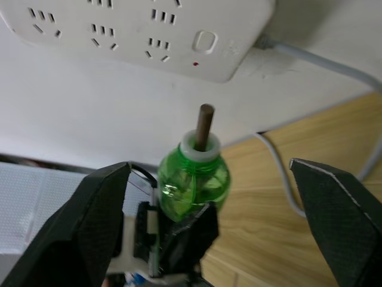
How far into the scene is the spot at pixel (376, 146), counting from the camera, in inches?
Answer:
9.6 in
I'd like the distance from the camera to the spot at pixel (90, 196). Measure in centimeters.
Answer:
6.9 cm
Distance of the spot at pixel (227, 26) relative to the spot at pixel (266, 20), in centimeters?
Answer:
2.3 cm
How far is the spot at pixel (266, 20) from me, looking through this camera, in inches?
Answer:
5.4 in
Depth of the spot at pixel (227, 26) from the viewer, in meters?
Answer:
0.142 m
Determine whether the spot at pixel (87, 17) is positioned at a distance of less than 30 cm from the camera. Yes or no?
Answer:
Yes
